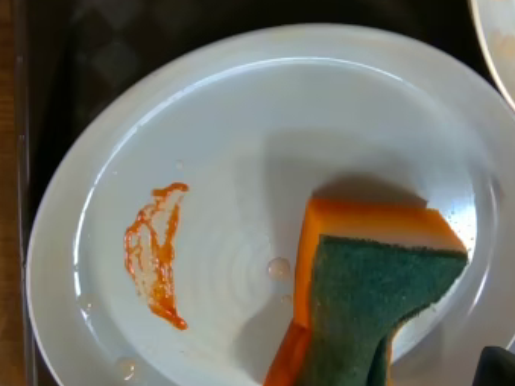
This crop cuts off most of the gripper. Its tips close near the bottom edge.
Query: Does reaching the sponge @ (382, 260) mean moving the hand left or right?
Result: right
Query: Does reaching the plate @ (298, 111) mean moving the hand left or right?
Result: right
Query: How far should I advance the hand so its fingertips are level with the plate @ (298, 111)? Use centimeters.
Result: 9.7 cm
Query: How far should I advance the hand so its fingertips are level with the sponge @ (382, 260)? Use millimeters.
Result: 63 mm
